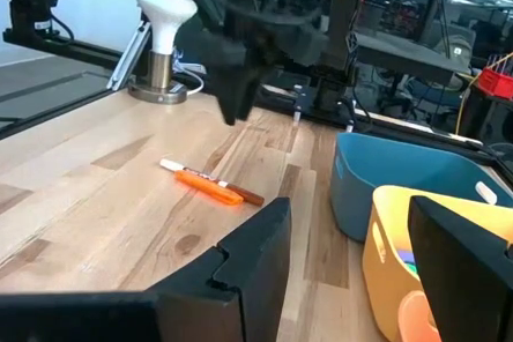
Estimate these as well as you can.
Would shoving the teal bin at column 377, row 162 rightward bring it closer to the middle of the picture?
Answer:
No.
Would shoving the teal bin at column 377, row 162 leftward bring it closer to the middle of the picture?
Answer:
Yes.
